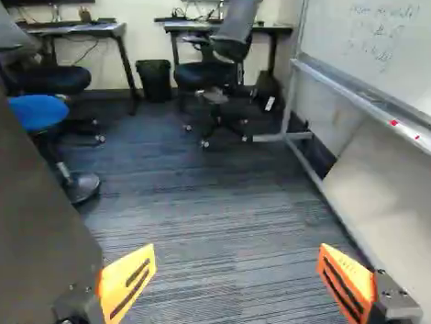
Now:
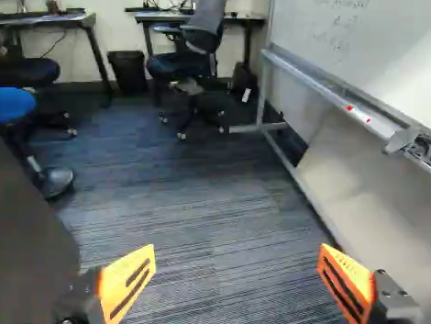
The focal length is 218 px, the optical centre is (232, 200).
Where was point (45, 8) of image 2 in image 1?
[78, 18]
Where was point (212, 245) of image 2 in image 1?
[234, 260]
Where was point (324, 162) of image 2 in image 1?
[355, 176]
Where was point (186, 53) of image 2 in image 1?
[212, 62]
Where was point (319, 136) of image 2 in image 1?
[350, 148]
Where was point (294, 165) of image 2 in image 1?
[321, 178]
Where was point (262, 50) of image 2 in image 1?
[292, 60]
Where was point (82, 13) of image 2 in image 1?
[114, 23]
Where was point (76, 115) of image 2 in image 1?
[104, 122]
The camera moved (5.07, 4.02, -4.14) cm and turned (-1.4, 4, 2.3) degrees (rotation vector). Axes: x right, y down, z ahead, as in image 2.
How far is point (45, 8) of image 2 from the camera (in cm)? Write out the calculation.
Same point in image 1: (78, 18)
Lens distortion: too large to triangulate
Depth ≈ 204.8 cm
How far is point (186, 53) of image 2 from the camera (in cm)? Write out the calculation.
Same point in image 1: (212, 62)
Lens distortion: small
With the camera's turn undone = (212, 62) rotated by (1.4, -4, -2.3) degrees = (190, 54)
Parallax in x = 190 - 186 = 4 px, too small to triangulate
Depth ≈ 181.3 cm
